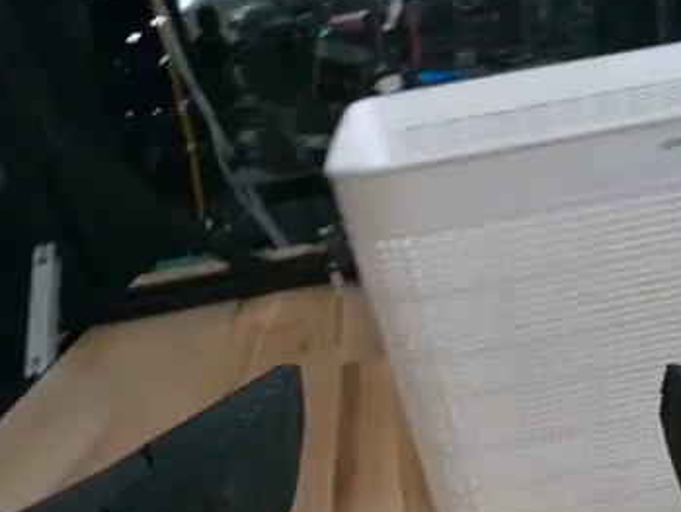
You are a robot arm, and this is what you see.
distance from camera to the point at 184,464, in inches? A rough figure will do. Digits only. 3
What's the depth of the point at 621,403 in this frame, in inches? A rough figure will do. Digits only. 9
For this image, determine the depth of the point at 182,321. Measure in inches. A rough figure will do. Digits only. 30
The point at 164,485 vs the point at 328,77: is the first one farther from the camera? No.
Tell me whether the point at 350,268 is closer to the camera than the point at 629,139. No.
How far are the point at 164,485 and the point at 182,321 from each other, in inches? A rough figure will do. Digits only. 28
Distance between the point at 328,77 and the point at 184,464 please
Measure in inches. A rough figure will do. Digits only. 22
